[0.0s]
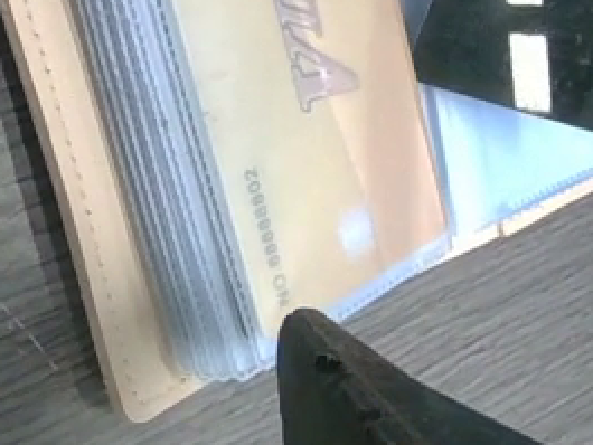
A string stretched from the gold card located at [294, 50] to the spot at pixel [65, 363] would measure 6.7 centimetres.
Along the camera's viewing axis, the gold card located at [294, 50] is 16.9 centimetres out.
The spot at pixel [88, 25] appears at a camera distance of 14.9 centimetres.
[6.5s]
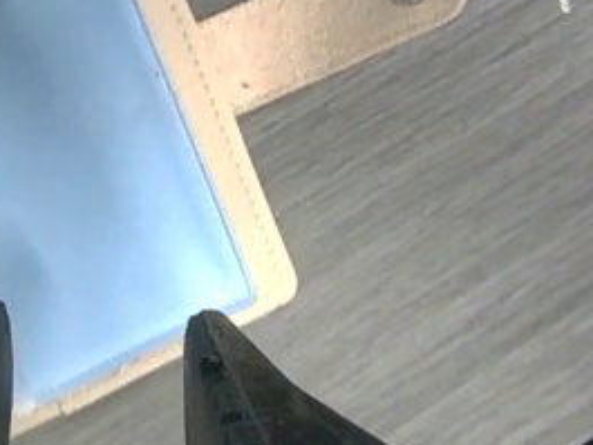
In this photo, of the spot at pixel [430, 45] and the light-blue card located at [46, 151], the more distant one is the spot at pixel [430, 45].
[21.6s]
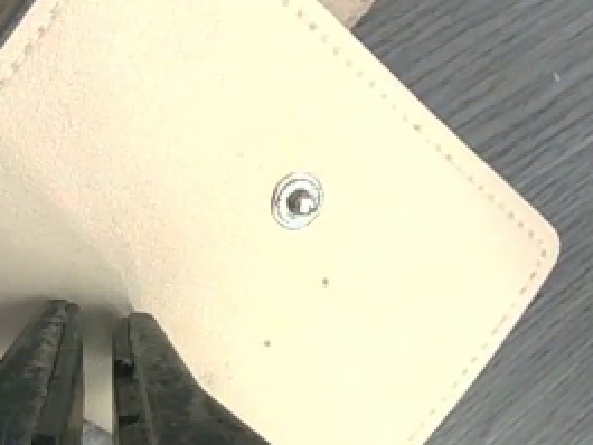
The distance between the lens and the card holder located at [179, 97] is 14.1 centimetres.
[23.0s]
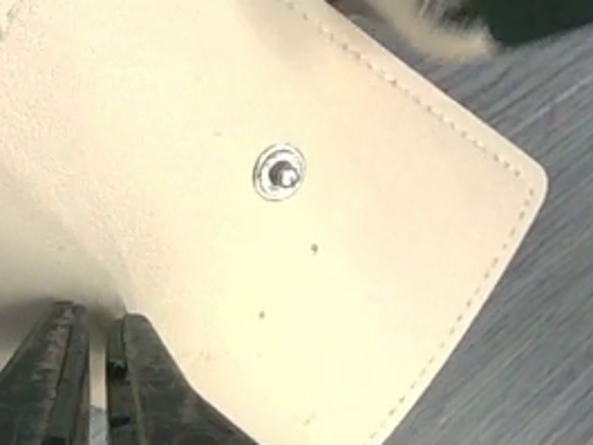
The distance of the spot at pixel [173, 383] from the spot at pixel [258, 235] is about 4.8 centimetres.
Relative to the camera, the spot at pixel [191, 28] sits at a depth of 13.9 centimetres.
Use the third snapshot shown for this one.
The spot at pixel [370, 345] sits 16.8 centimetres from the camera.
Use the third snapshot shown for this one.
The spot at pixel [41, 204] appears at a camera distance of 13.6 centimetres.
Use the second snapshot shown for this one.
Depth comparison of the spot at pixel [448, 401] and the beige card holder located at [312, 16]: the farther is the spot at pixel [448, 401].
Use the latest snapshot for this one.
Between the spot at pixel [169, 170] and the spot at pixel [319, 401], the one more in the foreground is the spot at pixel [169, 170].
